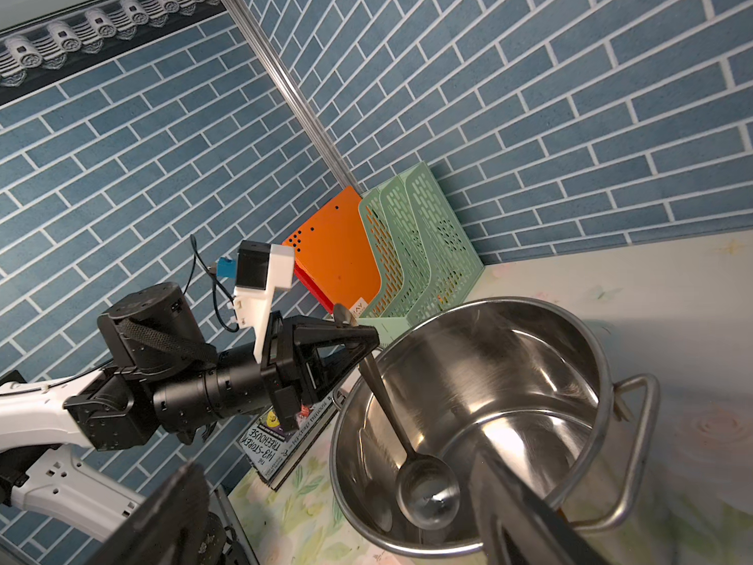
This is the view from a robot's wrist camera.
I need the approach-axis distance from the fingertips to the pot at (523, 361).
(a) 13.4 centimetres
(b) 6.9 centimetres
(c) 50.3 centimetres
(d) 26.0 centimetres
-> d
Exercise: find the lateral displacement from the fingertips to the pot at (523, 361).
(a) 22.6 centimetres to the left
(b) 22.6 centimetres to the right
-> b
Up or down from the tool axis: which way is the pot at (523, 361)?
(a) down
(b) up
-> a
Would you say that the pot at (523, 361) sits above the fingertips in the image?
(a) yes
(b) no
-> a
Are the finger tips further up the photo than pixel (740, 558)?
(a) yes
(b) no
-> a
